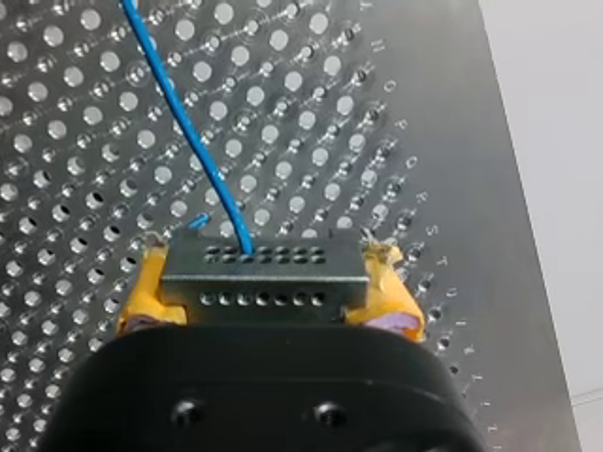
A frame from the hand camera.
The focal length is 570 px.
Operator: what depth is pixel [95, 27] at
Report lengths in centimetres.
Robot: 27 cm
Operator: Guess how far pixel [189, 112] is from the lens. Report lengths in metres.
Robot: 0.28 m
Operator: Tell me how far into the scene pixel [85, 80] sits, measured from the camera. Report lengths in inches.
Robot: 11 in
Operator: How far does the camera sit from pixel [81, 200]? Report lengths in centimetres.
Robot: 30 cm
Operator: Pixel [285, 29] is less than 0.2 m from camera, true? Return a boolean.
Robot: False
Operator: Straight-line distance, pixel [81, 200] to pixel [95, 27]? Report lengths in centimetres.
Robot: 9 cm
